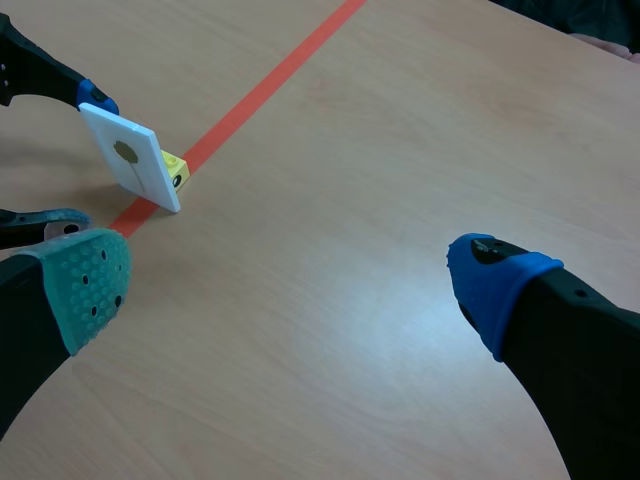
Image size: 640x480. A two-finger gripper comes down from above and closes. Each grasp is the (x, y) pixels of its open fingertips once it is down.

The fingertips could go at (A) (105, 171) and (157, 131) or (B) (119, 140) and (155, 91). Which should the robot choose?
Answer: A

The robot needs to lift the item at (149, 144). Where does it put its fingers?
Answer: [[79, 133], [177, 167]]

